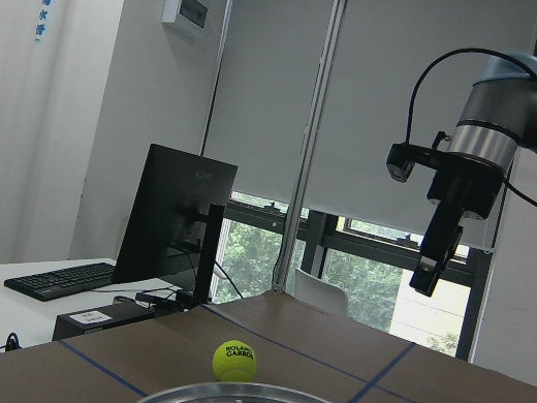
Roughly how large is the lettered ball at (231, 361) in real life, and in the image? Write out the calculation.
Actual span ~ 6.5 cm
Opposite edges: (213, 361), (255, 361)
Span in pixels = 255 - 213 = 42 px
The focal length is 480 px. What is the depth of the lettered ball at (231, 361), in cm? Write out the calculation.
Depth = focal length * actual span / span in pixels = 480 * 6.5 / 42 = 74.3 cm
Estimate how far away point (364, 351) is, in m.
1.04
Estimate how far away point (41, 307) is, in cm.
117.5
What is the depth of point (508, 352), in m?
2.01
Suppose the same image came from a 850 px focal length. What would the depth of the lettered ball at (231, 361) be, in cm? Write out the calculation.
Depth = focal length * actual span / span in pixels = 850 * 6.5 / 42 = 131.5 cm
